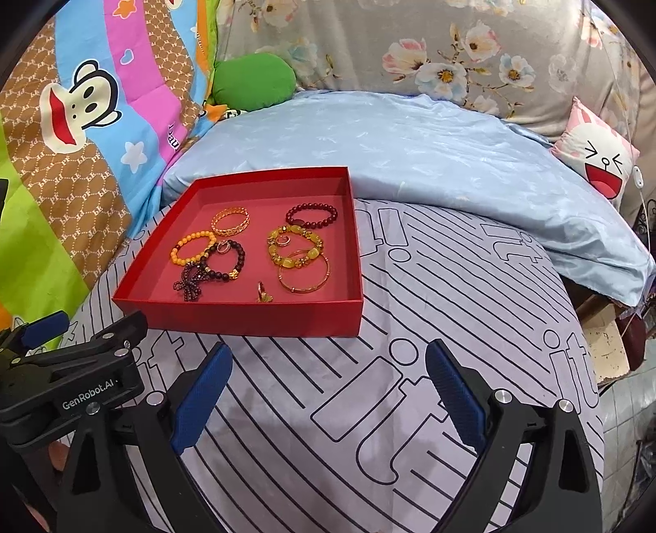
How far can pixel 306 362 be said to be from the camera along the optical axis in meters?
0.193

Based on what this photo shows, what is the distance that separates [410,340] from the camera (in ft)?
0.669

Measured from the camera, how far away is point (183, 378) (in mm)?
76

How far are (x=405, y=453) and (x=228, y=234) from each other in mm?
307

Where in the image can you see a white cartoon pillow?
[599, 164]

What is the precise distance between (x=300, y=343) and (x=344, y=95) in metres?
0.992

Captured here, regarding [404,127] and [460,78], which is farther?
[460,78]

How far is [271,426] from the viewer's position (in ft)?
0.515

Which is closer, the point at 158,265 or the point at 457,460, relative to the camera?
the point at 457,460

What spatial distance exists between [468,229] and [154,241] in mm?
408

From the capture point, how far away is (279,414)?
0.162 metres

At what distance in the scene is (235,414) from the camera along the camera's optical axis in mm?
162

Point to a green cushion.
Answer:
(254, 79)

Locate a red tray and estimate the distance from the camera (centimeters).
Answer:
(246, 318), 18.9 centimeters

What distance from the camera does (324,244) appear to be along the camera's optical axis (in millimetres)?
295

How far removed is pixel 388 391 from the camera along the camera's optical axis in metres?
0.174

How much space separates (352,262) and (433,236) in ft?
0.407

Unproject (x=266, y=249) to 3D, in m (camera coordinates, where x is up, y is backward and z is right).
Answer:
(0.020, -0.294, -0.073)

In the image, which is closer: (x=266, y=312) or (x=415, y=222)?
(x=266, y=312)

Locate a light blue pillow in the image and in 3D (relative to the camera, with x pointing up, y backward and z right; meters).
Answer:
(430, 148), at (0.243, -0.449, 0.208)

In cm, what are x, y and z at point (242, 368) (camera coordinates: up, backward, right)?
(-8.3, -18.8, -7.0)
